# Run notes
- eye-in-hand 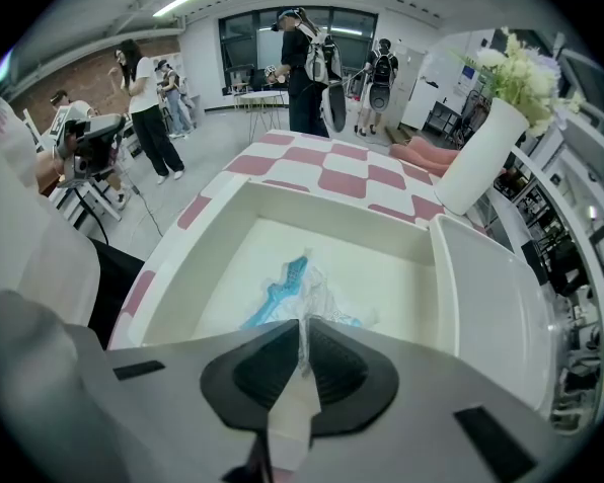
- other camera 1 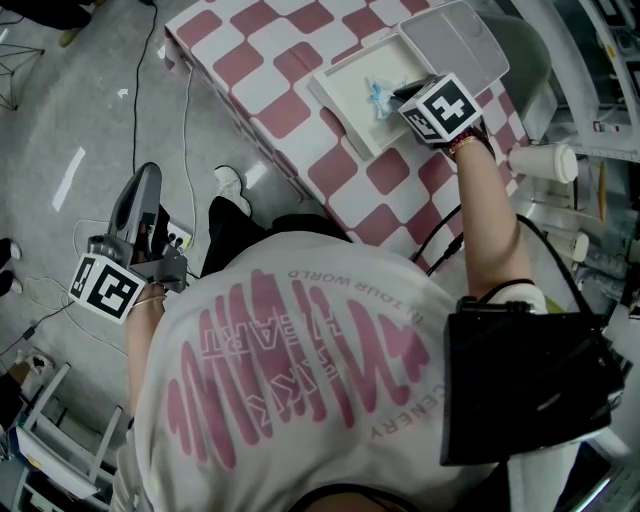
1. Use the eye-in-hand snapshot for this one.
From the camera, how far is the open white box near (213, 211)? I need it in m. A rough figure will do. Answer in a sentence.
The distance from the camera to the open white box near (213, 211) is 0.12 meters.
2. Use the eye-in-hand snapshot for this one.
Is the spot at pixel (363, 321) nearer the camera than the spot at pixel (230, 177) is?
Yes.
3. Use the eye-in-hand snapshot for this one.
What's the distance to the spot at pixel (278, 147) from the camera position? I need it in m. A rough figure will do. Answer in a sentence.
The depth at the spot at pixel (278, 147) is 0.32 meters.
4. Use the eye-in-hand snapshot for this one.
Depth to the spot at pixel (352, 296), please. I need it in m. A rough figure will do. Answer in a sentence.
From the lens, the spot at pixel (352, 296) is about 0.14 meters away.
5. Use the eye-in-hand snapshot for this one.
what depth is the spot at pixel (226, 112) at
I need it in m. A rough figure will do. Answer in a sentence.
The spot at pixel (226, 112) has a depth from the camera of 3.02 meters.
